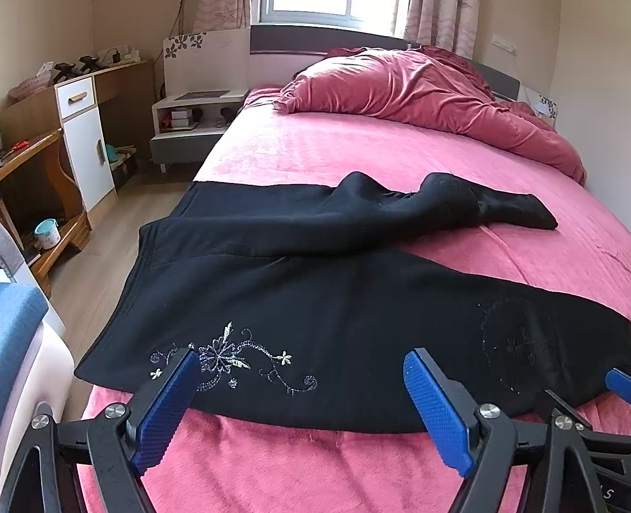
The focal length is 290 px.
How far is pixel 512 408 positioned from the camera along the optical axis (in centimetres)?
22.0

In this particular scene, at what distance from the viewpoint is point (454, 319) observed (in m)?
0.301

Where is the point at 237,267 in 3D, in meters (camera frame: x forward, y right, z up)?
(0.326, -0.088, -0.012)

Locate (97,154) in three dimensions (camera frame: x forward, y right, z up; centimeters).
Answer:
(109.4, -106.1, 51.6)

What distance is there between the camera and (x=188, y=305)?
0.947 feet

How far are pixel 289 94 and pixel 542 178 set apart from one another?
39.67 inches

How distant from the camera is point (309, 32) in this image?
4.398 ft

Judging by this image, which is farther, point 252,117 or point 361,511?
point 252,117

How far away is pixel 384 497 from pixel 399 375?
11.5 cm

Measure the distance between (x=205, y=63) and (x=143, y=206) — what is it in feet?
3.100

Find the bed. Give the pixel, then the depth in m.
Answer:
(308, 483), 0.181 m

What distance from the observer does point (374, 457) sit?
0.656ft

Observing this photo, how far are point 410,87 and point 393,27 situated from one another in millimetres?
891

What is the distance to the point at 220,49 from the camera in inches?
53.69

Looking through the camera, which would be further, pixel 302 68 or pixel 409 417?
pixel 302 68

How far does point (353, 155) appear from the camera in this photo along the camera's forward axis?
0.659m

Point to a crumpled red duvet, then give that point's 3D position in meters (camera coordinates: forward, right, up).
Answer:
(427, 97), at (0.985, 0.447, 0.629)

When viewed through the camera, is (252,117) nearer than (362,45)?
Yes

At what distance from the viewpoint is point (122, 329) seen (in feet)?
0.863

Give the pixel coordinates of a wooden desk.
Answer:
(8, 173)
